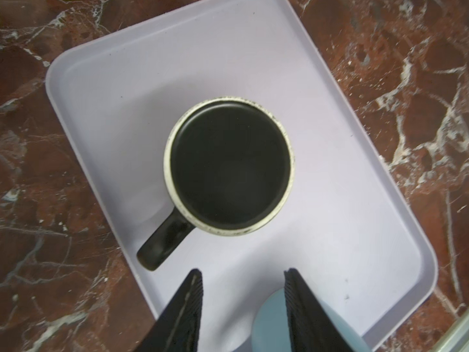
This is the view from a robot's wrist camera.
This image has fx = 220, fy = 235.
1. Which side of the image would the black mug move toward on its way to the lilac tray located at (338,233), the left or the right?
Right.
2. Will moving the gripper forward by 7 cm overshoot the lilac tray located at (338,233) at the fingertips?
No.
3. Relative to the lilac tray located at (338,233), is the black mug up or down in the image?
Up.
4. Camera-relative depth: does the lilac tray located at (338,233) move closer or farther to get to the black mug?
Closer.
